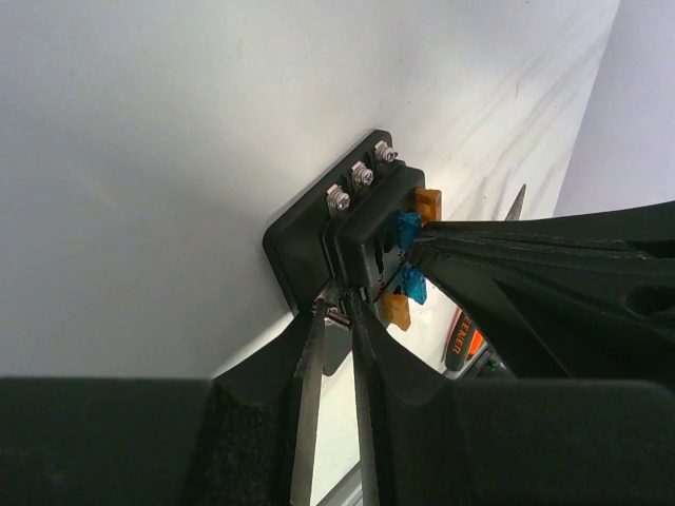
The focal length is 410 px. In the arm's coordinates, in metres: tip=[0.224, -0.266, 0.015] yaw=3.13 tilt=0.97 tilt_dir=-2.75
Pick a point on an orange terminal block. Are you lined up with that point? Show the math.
Orange terminal block: pixel (397, 308)
Going straight down, the gripper lands at: (313, 300)
Gap right in the image ≈ 0.027 m
Gap up in the image ≈ -0.011 m
Image right, in the arm's axes = (cos(yaw), sin(yaw)) = (cos(3.13), sin(3.13)) = (-1.000, 0.012)
Image up, in the arm's axes = (-sin(yaw), cos(yaw)) = (-0.012, -1.000)
Move = gap right × image right + gap up × image up = 0.027 × (-1.000, 0.012) + (-0.011) × (-0.012, -1.000) = (-0.027, 0.011) m
New position = tip + move = (0.224, -0.266) + (-0.027, 0.011) = (0.197, -0.255) m
Length of the move = √((-0.027)² + 0.011²) = 0.029 m
Lined up (within 0.02 m)? 0.029 ≥ 0.02, so no
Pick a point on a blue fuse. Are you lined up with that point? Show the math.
Blue fuse: pixel (408, 221)
Going straight down, the gripper lands at: (313, 300)
Gap right in the image ≈ 0.031 m
Gap up in the image ≈ 0.025 m
Image right, in the arm's axes = (cos(yaw), sin(yaw)) = (cos(3.13), sin(3.13)) = (-1.000, 0.012)
Image up, in the arm's axes = (-sin(yaw), cos(yaw)) = (-0.012, -1.000)
Move = gap right × image right + gap up × image up = 0.031 × (-1.000, 0.012) + 0.025 × (-0.012, -1.000) = (-0.031, -0.025) m
New position = tip + move = (0.224, -0.266) + (-0.031, -0.025) = (0.193, -0.291) m
Length of the move = √((-0.031)² + (-0.025)²) = 0.040 m
Lined up (within 0.02 m)? 0.040 ≥ 0.02, so no
